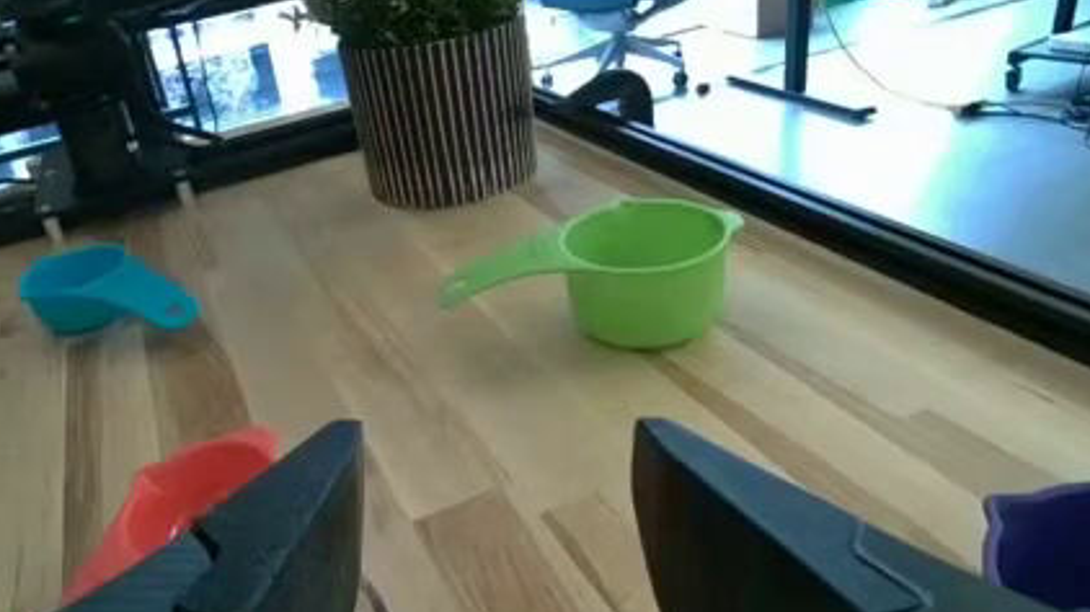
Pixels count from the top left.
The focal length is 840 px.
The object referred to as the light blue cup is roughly 96 mm long.
